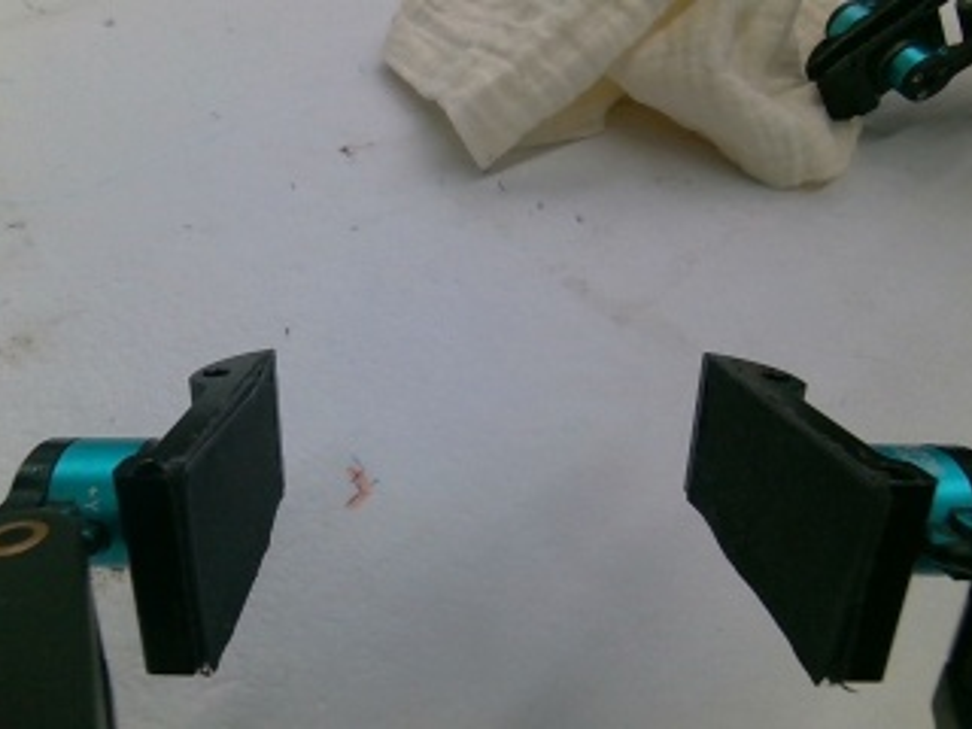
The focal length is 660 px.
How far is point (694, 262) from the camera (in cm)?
21.4
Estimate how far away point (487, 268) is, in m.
0.21
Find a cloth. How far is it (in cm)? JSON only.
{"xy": [523, 65], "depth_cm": 23.0}
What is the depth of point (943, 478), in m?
0.07
